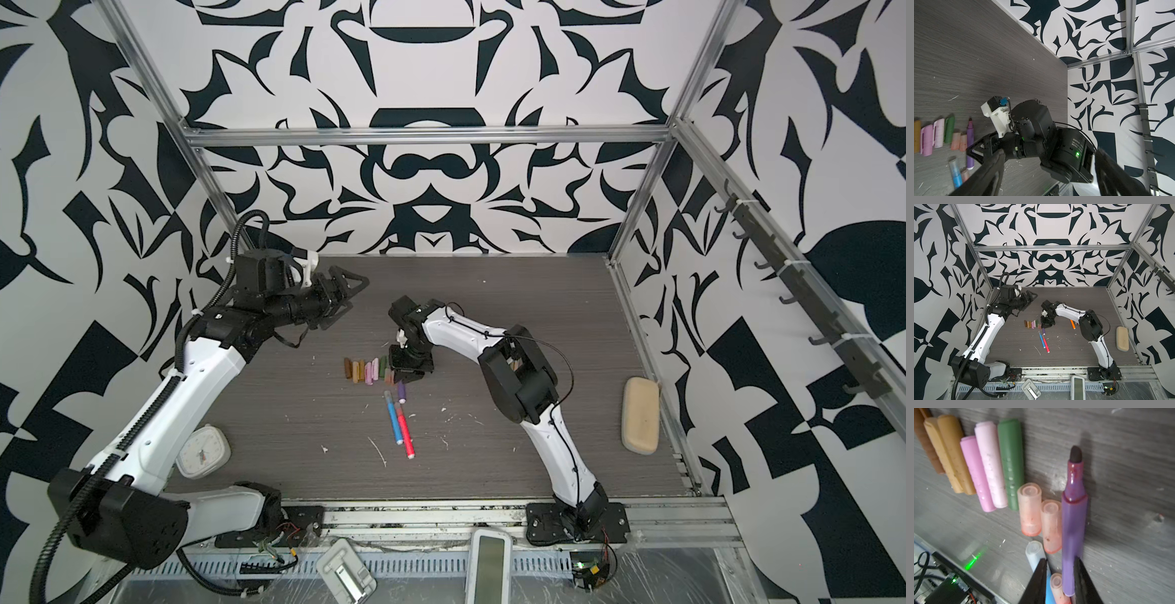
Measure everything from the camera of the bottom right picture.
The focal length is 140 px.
how far is the pen caps near <989, 463> off the gripper centerline, left or right? Roughly is fine. Say it as you would aloud.

Five centimetres left.

Could you tell me the side and height adjustment to line the gripper up with the uncapped purple pen near <1073, 528>? Roughly is fine. Say it as you would aloud.

One centimetre right; three centimetres up.

For this image, determine the depth of the uncapped purple pen near <1073, 528>. Roughly is fine. Say it as you would aloud.

Eight centimetres.

